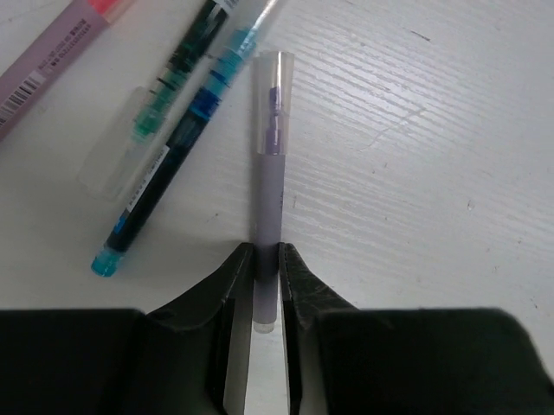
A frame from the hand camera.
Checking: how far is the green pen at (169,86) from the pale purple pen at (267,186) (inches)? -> 2.1
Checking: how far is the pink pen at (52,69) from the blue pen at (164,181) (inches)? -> 2.1
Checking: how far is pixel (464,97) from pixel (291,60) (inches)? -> 3.2
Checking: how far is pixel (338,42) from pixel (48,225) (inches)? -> 5.5
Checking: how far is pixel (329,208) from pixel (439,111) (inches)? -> 2.6
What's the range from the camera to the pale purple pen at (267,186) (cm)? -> 14.2
